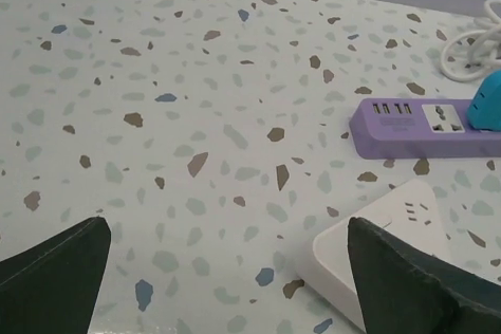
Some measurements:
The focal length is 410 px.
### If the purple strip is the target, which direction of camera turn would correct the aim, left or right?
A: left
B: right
B: right

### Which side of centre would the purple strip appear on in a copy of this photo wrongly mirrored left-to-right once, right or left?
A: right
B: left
B: left

